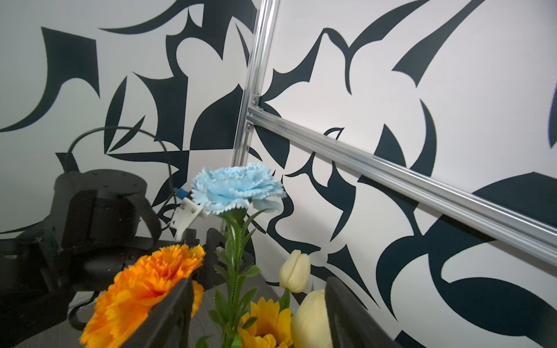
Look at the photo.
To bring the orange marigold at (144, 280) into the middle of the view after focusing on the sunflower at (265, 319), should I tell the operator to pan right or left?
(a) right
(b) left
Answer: b
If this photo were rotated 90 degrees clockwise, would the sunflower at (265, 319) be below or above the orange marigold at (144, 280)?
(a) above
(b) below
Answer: b
